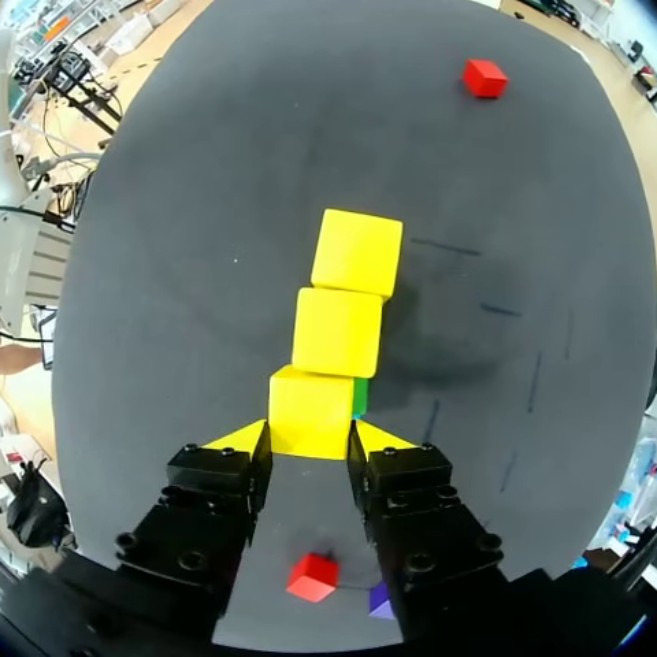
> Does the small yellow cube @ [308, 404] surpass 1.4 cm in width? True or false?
True.
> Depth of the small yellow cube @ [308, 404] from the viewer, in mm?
96 mm.
